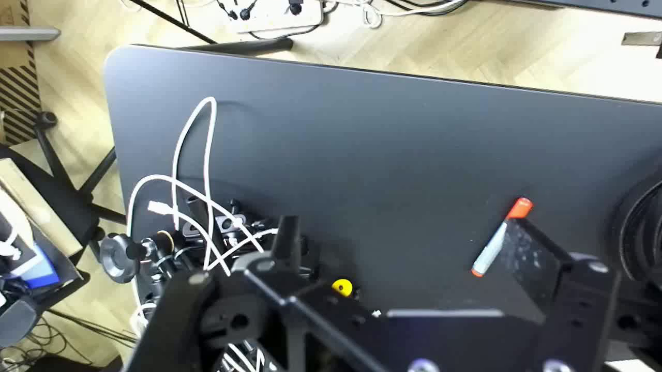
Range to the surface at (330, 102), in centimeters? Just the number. 51.5
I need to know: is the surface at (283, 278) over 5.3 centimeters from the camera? yes
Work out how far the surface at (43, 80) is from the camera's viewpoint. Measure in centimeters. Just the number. 180.1
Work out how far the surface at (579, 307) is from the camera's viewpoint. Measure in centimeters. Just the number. 9.0
